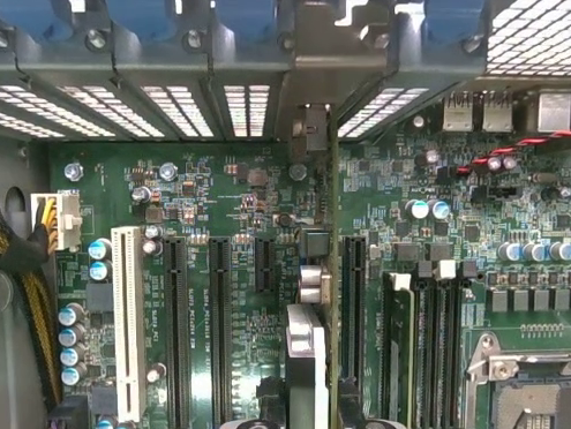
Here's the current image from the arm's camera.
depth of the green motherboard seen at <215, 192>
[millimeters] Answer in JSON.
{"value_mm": 208}
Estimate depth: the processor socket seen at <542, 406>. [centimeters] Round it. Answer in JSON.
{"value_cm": 22}
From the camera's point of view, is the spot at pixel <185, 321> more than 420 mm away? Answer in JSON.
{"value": false}
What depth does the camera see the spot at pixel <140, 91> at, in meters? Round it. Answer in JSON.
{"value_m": 0.12}
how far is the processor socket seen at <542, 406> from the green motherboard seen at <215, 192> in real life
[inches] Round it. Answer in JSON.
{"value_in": 8}
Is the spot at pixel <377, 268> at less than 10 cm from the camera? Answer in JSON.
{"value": false}
